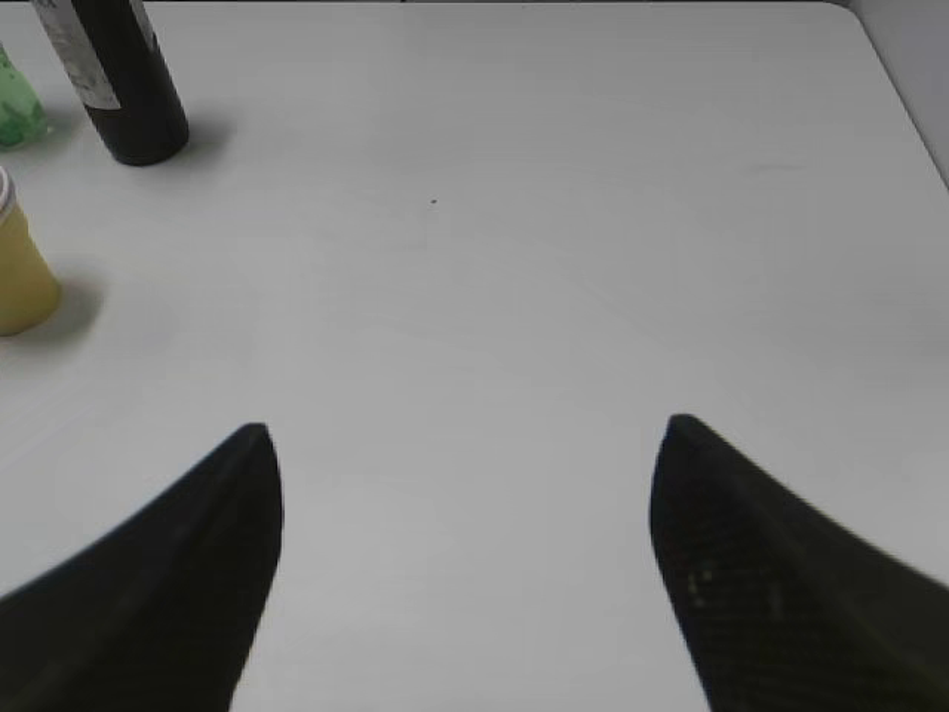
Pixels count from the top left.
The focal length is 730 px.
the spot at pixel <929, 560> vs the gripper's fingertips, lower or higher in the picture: lower
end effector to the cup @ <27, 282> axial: 29.2 cm
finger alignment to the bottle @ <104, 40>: left: 21.4 cm, then up: 4.8 cm
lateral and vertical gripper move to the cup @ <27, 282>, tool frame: left: 24.3 cm, then down: 7.3 cm
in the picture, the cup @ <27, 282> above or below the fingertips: above
